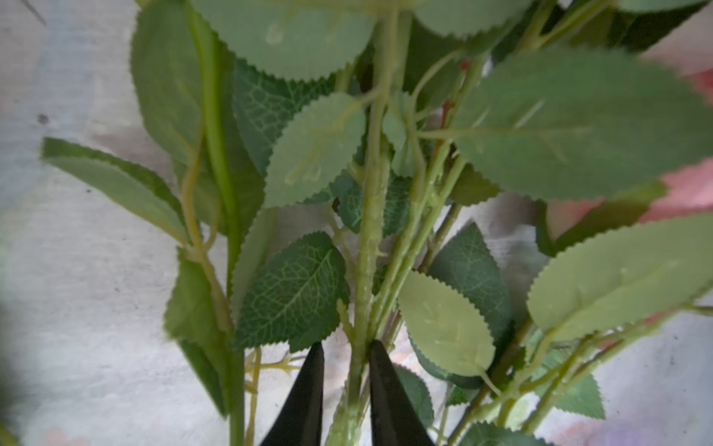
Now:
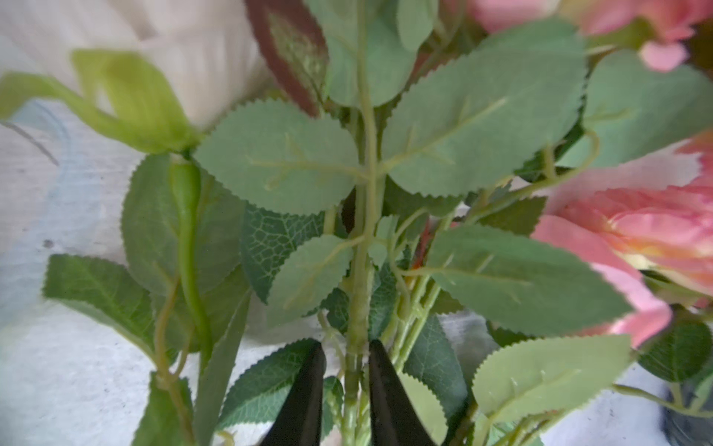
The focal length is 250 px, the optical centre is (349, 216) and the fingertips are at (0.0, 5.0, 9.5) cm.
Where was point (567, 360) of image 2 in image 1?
[660, 251]
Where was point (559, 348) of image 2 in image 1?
[651, 235]
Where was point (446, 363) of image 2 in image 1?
[489, 284]
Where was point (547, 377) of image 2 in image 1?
[629, 276]
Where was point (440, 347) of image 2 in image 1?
[483, 266]
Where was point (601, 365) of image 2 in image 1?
[704, 255]
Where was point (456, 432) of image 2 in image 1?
[501, 359]
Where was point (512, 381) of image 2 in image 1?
[579, 288]
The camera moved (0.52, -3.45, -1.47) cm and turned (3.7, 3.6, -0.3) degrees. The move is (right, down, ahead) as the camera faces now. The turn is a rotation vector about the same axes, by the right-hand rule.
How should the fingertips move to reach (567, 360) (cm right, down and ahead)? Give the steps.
In image 1: (660, 251)
Lens distortion: small
Without the rotation = (660, 251) rotated by (-3.7, -3.6, 0.3) degrees = (626, 266)
Disparity in y = 266 - 360 = -94 px
Pixels from centre = 266 - 216 = 50 px
Depth = (focal length * move down - pixels from centre * move ahead) / disparity = (250 * (-3.45) - 50 * (-1.47)) / (-94) = (-862.5 - (-73.5)) / (-94) = -789 / (-94) = 8.4 cm
Right of the camera ≈ 7.4 cm
Down from the camera ≈ 4.5 cm
Offset = (right, down, depth) - fingertips = (7.4, 4.5, 8.4) - (0.0, 5.0, 9.5) = (7.4, -0.5, -1.1) cm
Would the fingertips close on that exact spot? no
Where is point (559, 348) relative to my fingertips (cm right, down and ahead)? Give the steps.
In image 1: (651, 235)
Lens distortion: small
Without the rotation = (651, 235) rotated by (-3.7, -3.6, 0.3) degrees = (617, 251)
Disparity in y = 251 - 348 = -97 px
Pixels from centre = 251 - 216 = 35 px
Depth = (focal length * move down - pixels from centre * move ahead) / disparity = (250 * (-3.45) - 35 * (-1.47)) / (-97) = (-862.5 - (-51.45)) / (-97) = -811.05 / (-97) = 8.4 cm
Right of the camera ≈ 7.1 cm
Down from the camera ≈ 4.1 cm
Offset = (right, down, depth) - fingertips = (7.1, 4.1, 8.4) - (0.0, 5.0, 9.5) = (7.1, -0.9, -1.1) cm
Would the fingertips close on that exact spot? no
